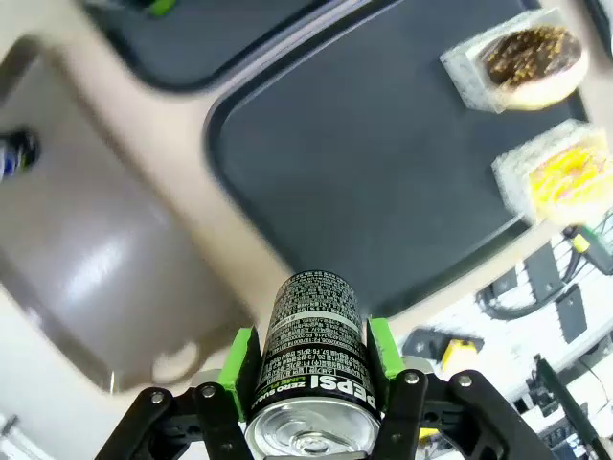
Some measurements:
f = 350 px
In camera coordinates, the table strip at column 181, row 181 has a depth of 295 mm.
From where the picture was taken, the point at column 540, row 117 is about 265 mm away.
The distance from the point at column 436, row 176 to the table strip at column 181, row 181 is 227 mm.
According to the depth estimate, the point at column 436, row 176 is 292 mm from the camera.
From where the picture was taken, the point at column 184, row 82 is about 258 mm away.
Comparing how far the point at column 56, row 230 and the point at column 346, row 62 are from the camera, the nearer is the point at column 346, row 62.
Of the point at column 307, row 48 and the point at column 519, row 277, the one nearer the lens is the point at column 307, row 48.
